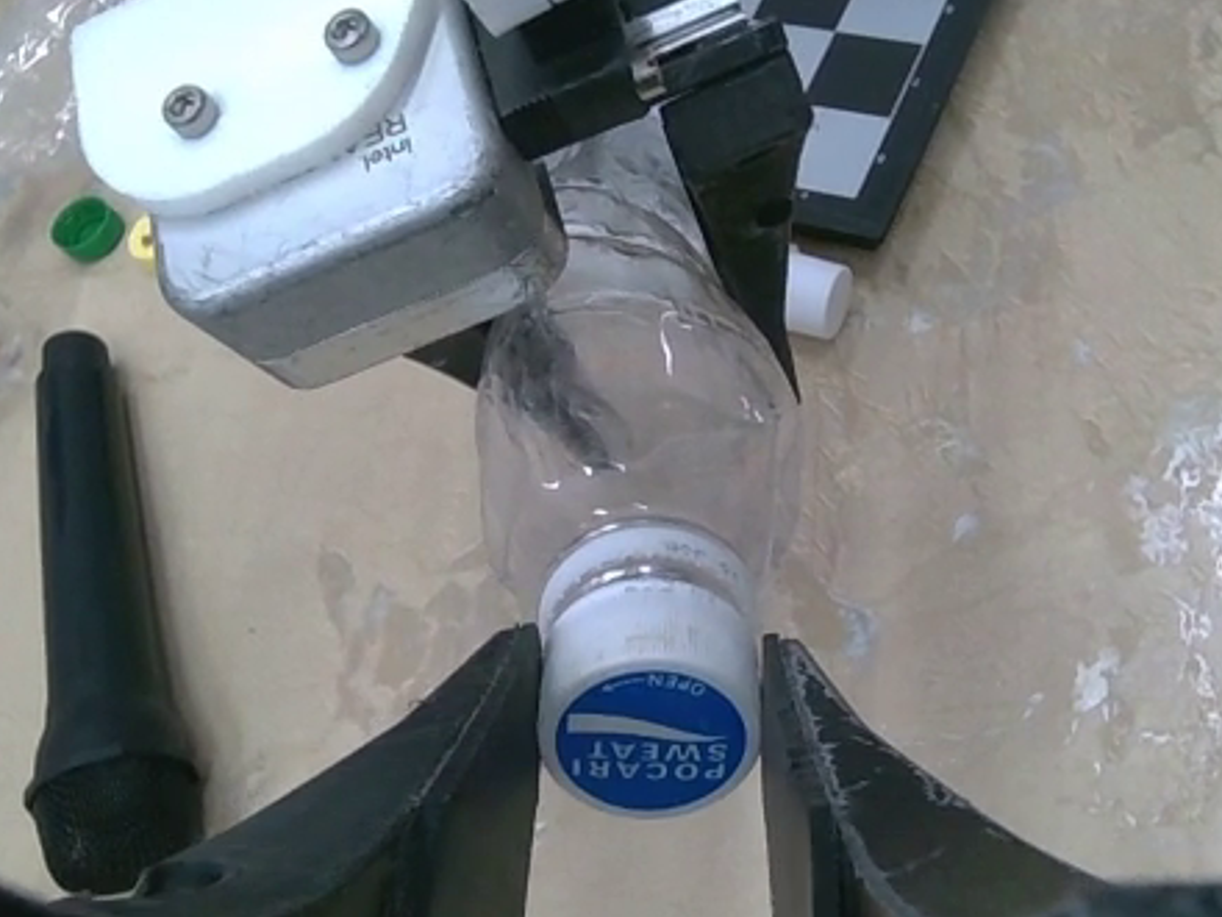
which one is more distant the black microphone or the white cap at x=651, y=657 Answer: Of the black microphone and the white cap at x=651, y=657, the one farther from the camera is the black microphone.
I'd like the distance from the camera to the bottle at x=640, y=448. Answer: The bottle at x=640, y=448 has a depth from the camera of 0.164 metres.
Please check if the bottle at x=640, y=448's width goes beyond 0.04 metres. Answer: yes
